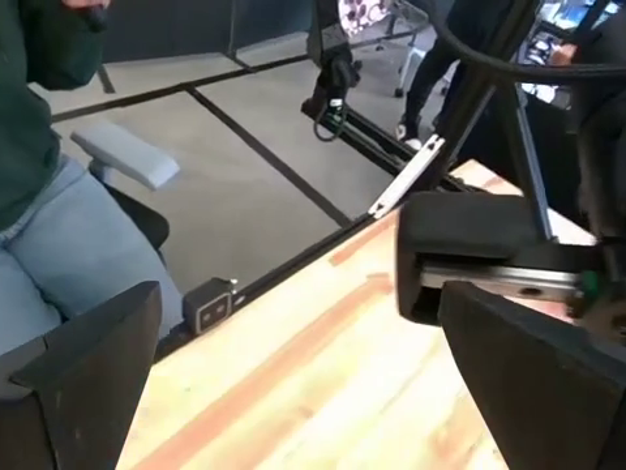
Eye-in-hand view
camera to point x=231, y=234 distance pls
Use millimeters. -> 1710
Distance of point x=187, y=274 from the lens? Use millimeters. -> 1522
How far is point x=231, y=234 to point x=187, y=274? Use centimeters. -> 27.2
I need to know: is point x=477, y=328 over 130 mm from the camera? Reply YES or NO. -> NO
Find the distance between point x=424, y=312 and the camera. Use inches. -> 6.8
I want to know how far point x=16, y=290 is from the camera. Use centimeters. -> 64.3
